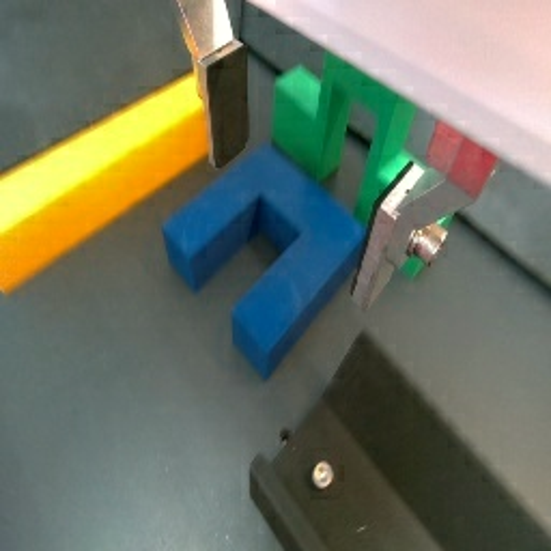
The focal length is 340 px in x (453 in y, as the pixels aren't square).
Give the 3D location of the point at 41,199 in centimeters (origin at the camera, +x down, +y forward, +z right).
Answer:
(-3.9, 22.1, -15.0)

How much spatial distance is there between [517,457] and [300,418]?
129 millimetres

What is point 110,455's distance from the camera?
187 mm

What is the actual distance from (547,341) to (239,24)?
0.373 metres

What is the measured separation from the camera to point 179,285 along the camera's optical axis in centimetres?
23.9

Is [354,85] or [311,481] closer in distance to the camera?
[311,481]

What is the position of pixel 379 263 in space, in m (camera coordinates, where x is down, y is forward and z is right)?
(-0.004, 0.117, 0.039)

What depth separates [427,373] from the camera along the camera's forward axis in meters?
0.218

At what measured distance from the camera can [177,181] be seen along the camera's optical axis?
0.940 feet

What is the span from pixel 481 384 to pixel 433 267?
0.235ft

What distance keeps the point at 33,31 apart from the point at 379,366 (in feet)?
1.085

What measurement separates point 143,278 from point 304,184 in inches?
5.02

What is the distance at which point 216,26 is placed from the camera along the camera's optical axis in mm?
141

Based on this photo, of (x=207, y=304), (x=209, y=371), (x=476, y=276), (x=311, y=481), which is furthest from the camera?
(x=476, y=276)

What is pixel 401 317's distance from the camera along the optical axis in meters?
0.236

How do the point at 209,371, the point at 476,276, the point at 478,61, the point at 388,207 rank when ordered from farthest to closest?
1. the point at 476,276
2. the point at 209,371
3. the point at 388,207
4. the point at 478,61

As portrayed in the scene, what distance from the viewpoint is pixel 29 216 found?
8.51 inches

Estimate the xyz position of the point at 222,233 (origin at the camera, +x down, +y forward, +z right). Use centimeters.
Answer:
(-2.3, 23.0, -3.1)

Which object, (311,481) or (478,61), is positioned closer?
(478,61)

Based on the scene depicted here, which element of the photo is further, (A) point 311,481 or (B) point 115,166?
(B) point 115,166

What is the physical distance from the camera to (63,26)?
0.287m

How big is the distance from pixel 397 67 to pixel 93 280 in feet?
0.754

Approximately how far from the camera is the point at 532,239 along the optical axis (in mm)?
252
